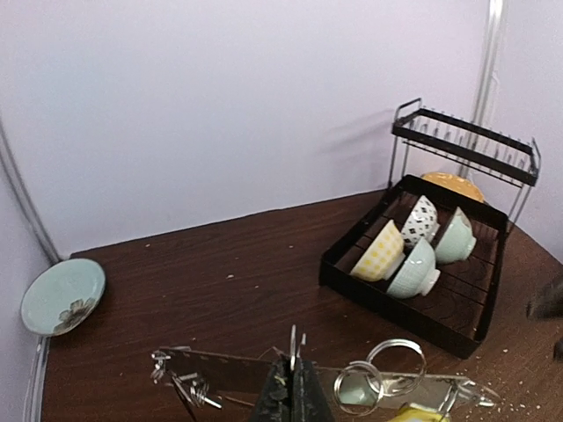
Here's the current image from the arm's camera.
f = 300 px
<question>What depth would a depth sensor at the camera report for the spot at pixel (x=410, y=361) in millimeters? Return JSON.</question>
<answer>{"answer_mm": 380}</answer>
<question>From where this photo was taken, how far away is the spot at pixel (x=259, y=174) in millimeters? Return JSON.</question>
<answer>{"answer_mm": 638}</answer>
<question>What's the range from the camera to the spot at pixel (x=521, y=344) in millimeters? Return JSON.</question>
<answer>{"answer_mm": 374}</answer>
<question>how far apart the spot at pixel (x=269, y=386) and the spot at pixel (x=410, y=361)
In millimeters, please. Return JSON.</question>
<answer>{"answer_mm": 394}</answer>
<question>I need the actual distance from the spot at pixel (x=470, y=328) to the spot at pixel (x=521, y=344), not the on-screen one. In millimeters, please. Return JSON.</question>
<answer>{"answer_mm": 114}</answer>
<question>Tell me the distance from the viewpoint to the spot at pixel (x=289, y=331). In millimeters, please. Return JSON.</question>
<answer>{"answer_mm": 433}</answer>
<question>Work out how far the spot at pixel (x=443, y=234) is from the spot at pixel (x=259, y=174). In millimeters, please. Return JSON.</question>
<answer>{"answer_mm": 394}</answer>
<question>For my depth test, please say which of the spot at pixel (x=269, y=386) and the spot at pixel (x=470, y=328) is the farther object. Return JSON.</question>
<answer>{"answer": "spot at pixel (x=470, y=328)"}</answer>
